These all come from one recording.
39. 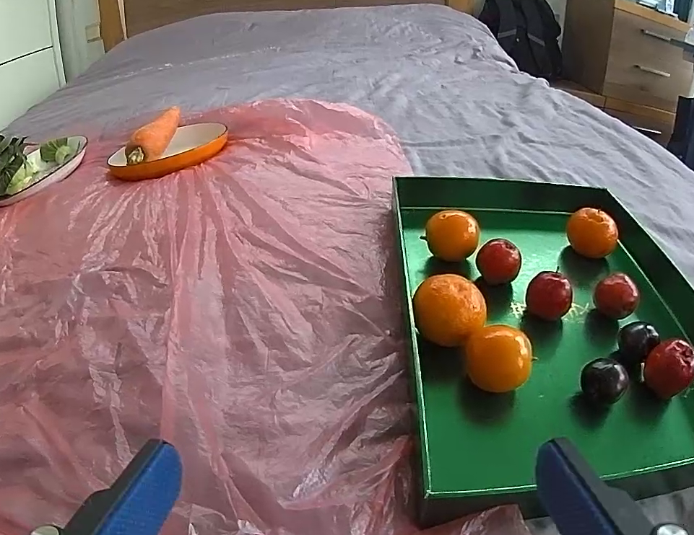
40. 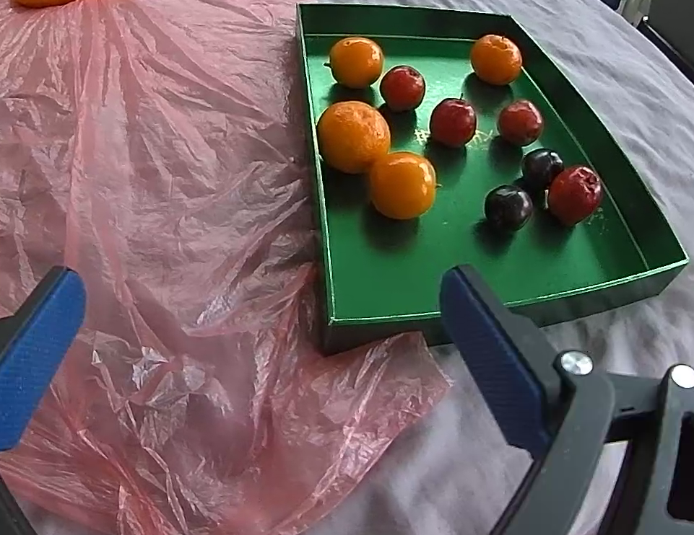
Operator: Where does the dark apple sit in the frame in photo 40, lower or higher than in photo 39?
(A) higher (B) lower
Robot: A
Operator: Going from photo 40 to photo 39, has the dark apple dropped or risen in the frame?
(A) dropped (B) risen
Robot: A
